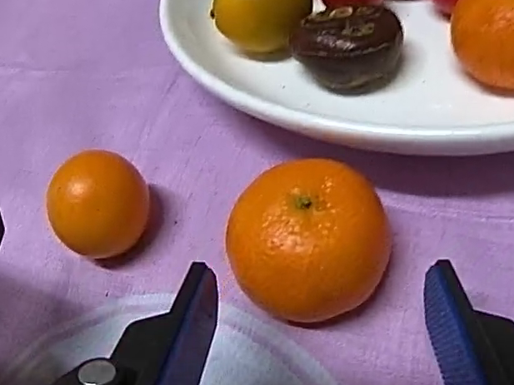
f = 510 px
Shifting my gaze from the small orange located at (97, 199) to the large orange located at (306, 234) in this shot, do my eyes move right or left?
right
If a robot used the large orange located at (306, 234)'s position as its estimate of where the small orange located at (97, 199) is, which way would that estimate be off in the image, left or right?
right
